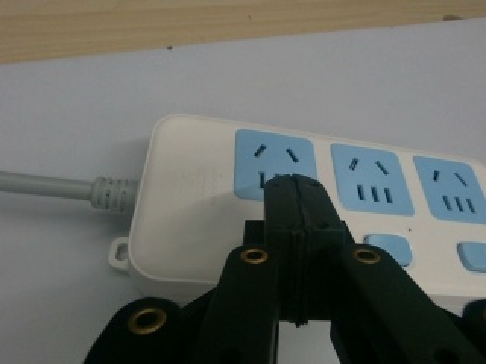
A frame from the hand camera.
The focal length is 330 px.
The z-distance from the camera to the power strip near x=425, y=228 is 13.0 cm.
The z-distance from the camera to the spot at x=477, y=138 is 21.8 cm.
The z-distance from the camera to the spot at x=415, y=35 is 27.8 cm.
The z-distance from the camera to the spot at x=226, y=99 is 19.1 cm.
